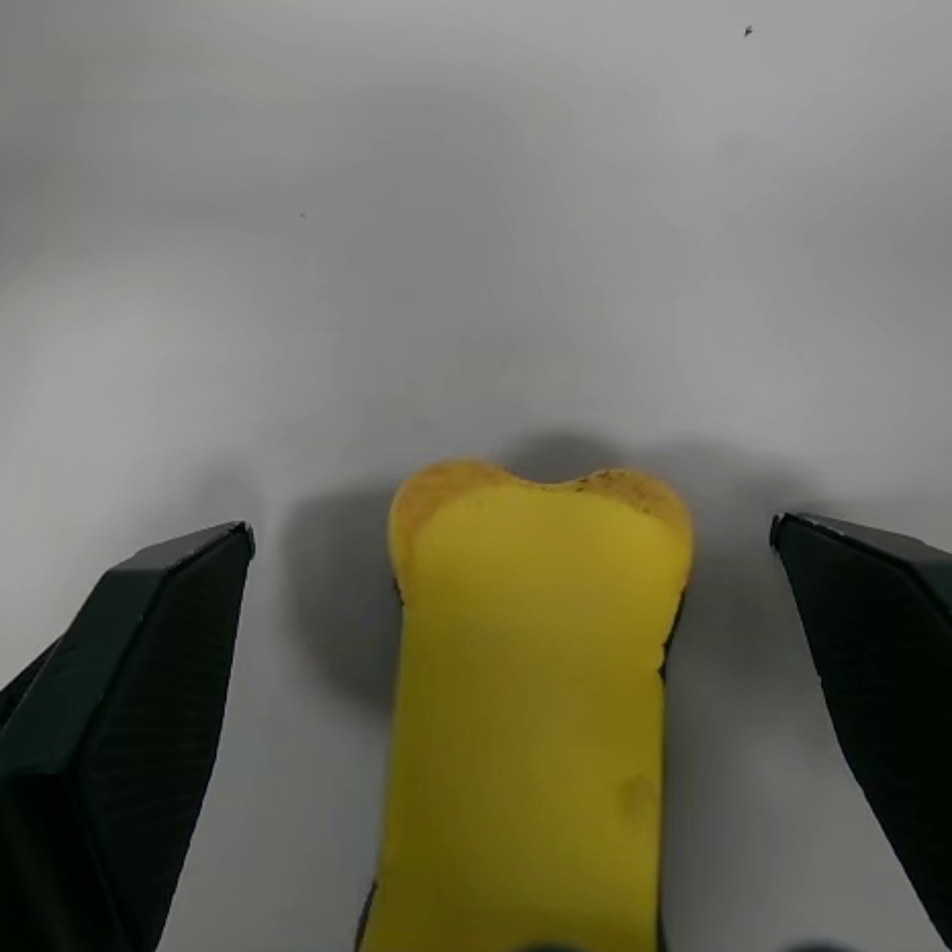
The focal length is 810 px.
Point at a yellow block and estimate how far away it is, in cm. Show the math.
Position in the image: (540, 591)
Edge pixels: (396, 710), (663, 727)
Size in the image = √((663 − 396)² + (727 − 710)²) = 268 px
Actual size ≈ 2.9 cm
Depth = focal length × actual size / size in the image = 810 × 2.9 / 268 = 8.8 cm
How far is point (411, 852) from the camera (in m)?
0.080
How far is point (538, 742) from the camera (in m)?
0.082
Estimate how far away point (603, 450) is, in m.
0.112
